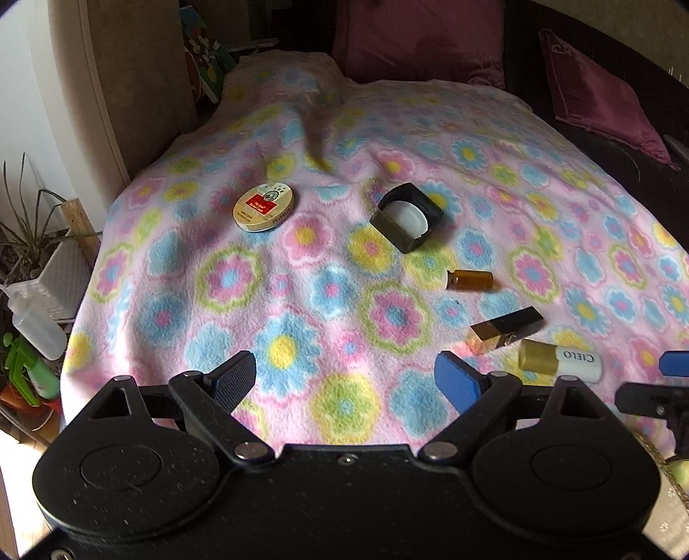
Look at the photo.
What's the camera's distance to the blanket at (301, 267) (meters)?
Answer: ~0.304 meters
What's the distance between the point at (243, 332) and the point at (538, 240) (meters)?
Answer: ~0.355 meters
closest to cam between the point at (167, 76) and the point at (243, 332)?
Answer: the point at (243, 332)
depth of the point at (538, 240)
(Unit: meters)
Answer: ~0.353 meters
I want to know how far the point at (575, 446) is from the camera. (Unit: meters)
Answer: ~0.049 meters
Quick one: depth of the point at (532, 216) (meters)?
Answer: ~0.368 meters
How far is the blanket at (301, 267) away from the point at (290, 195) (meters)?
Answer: ~0.093 meters
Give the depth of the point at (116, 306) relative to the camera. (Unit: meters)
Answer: ~0.268 meters
